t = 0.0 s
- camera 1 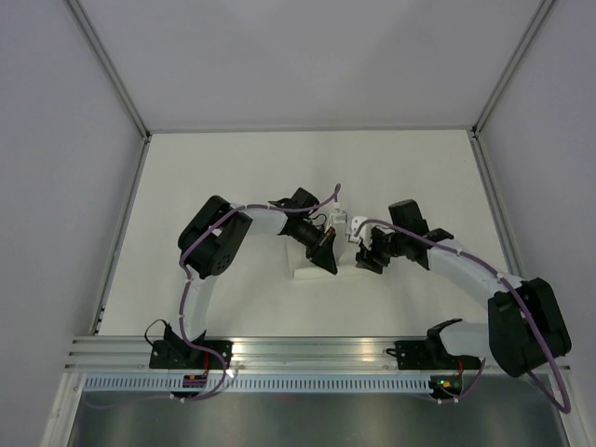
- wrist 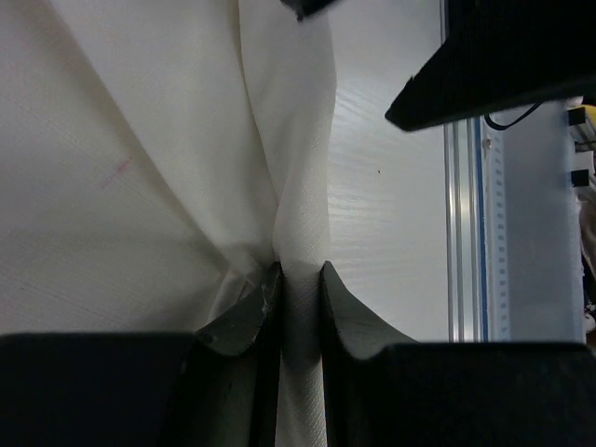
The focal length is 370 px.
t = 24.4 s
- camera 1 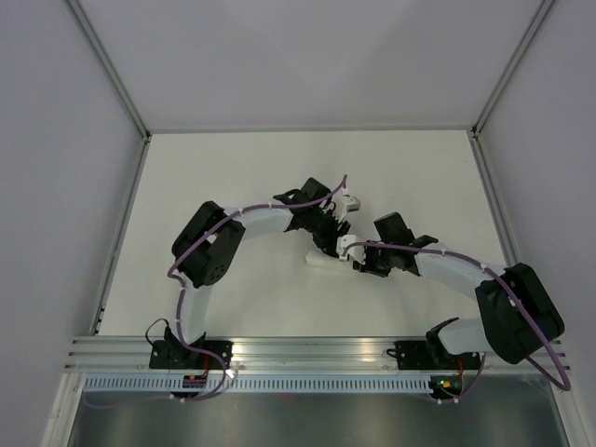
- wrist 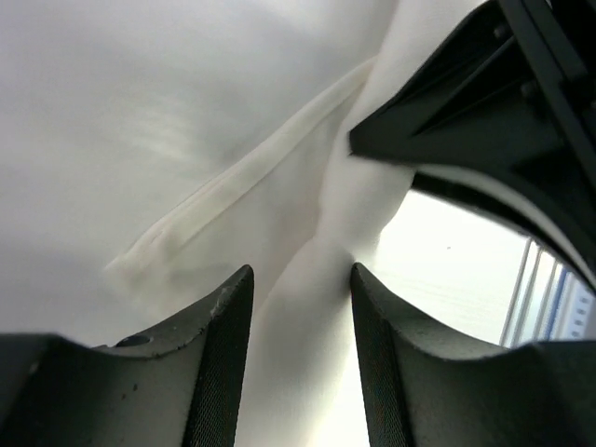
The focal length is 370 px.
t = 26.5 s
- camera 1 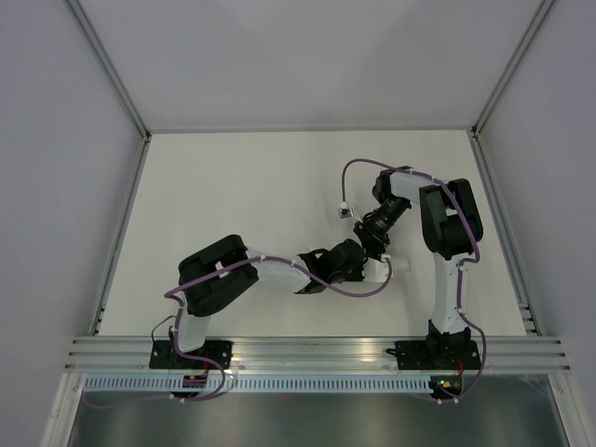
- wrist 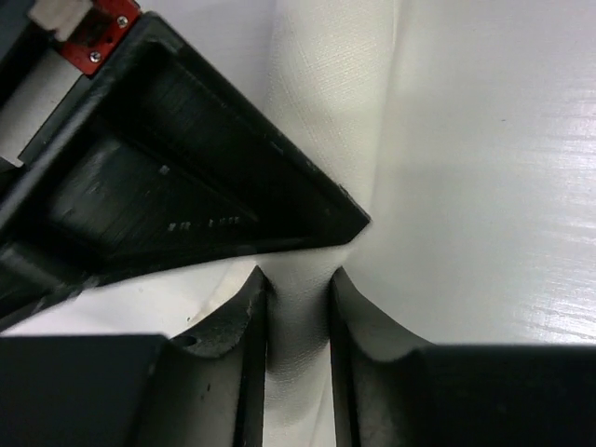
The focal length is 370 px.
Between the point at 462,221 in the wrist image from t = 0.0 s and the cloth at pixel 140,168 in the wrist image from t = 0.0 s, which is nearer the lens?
The cloth at pixel 140,168 in the wrist image from t = 0.0 s.
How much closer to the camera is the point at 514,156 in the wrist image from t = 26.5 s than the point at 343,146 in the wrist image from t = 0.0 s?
7.6 cm.
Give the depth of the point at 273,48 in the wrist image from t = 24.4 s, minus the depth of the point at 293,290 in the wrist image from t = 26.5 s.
3.1 cm.
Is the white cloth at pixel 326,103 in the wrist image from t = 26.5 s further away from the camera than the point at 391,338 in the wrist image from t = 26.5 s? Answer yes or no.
Yes.
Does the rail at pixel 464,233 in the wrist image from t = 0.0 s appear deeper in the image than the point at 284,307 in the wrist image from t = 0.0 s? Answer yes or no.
Yes.
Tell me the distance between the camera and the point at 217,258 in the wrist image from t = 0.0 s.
Roughly 13.4 cm.
